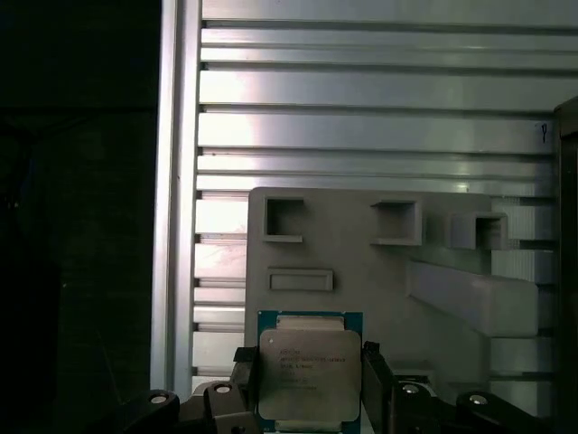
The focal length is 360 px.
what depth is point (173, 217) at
32.7 cm
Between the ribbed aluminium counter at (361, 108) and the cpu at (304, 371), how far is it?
25.3 cm
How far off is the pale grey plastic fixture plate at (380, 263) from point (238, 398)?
23.5 cm
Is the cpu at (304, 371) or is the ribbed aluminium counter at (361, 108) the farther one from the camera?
The ribbed aluminium counter
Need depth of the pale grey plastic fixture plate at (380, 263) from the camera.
31.8 cm
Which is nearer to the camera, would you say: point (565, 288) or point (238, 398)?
Point (238, 398)
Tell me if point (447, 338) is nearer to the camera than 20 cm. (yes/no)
No
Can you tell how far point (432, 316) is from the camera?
31.7 cm
